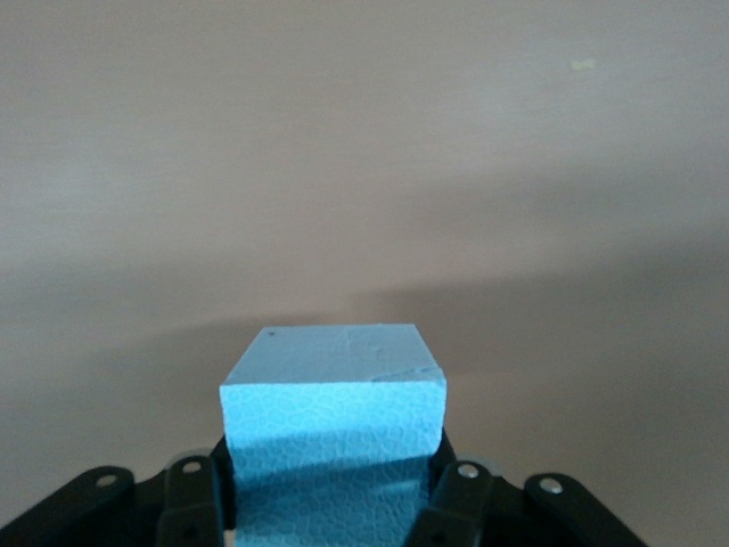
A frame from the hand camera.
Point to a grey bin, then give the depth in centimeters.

No grey bin in view.

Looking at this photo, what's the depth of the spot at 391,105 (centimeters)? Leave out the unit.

24.0

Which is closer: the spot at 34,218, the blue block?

blue block

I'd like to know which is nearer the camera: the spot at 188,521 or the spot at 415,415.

spot at 188,521

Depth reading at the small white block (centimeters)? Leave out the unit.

No small white block in this image.

